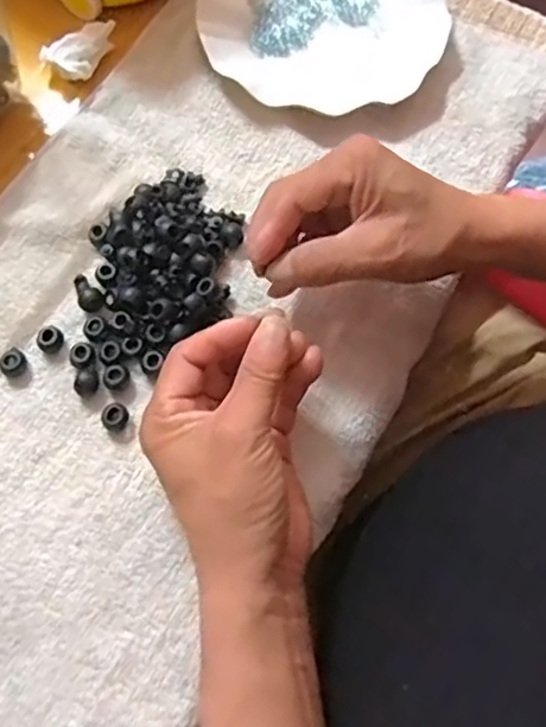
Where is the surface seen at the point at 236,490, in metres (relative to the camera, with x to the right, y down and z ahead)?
(-0.017, 0.055, 0.323)

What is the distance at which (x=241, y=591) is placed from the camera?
32.2cm

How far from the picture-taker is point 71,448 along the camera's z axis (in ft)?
1.33

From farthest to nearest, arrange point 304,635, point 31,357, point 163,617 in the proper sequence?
point 31,357 > point 163,617 > point 304,635

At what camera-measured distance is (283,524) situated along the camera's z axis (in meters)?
0.33

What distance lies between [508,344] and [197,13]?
329 millimetres

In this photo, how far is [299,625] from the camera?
13.55 inches

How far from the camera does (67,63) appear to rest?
46.2 centimetres

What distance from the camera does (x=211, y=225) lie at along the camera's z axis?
17.22 inches

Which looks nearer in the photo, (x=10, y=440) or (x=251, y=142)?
(x=10, y=440)

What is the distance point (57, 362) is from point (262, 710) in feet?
0.71

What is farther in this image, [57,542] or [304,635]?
[57,542]

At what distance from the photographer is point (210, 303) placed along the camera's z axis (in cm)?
41.7

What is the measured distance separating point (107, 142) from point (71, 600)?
28.8cm

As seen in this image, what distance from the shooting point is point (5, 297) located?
0.43 metres

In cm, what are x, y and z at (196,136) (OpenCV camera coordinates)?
(-5.4, -16.2, 46.9)

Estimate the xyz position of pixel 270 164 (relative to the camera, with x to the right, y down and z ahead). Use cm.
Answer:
(-0.2, -14.0, 46.3)

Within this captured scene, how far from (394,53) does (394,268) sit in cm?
21.8

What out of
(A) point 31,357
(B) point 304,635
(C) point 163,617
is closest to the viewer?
(B) point 304,635

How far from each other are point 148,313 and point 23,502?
124 mm

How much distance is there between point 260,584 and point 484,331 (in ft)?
0.79

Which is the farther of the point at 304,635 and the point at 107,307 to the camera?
the point at 107,307

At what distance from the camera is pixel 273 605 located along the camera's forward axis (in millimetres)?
327
